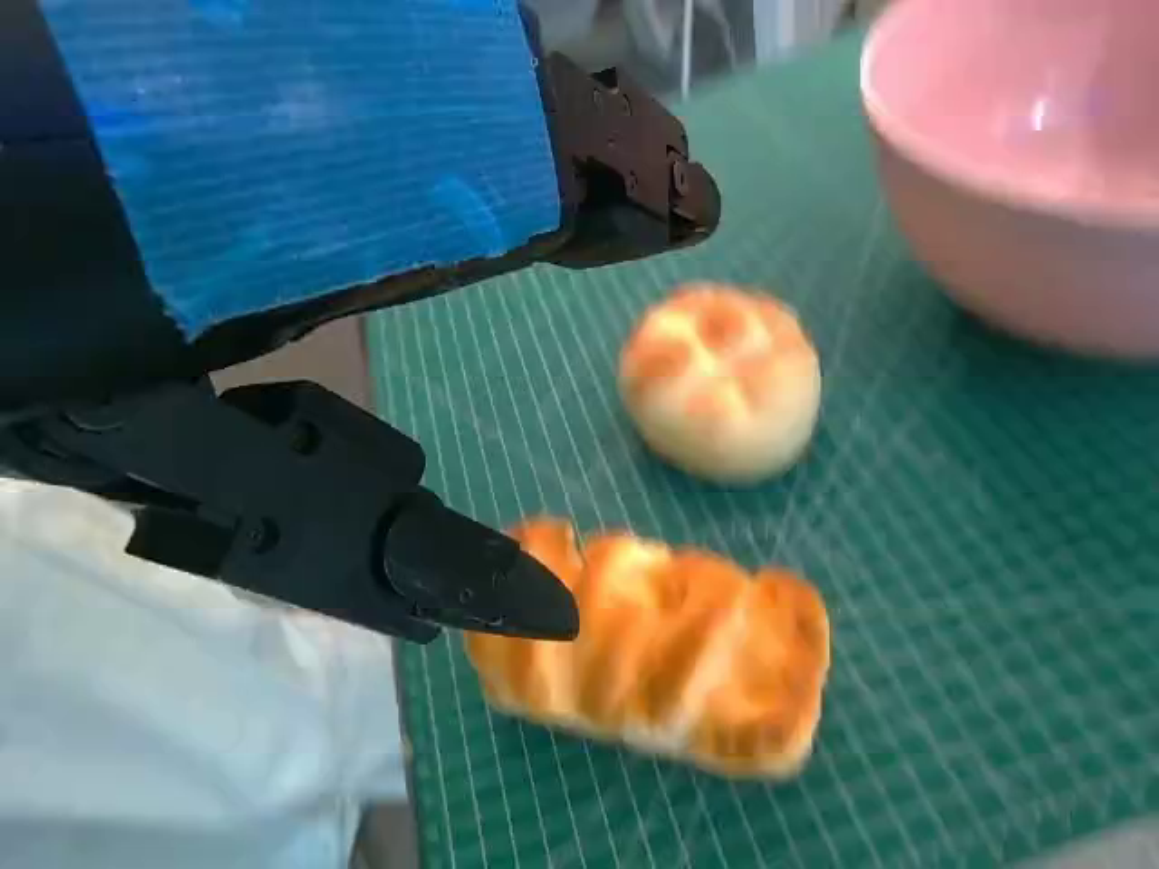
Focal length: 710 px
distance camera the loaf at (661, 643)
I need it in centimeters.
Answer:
Roughly 18.6 cm from the viewpoint.
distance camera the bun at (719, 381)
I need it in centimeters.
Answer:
Roughly 25.0 cm from the viewpoint.
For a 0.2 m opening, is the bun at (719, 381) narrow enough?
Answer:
Yes
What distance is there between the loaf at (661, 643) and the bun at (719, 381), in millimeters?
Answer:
It's about 102 mm.
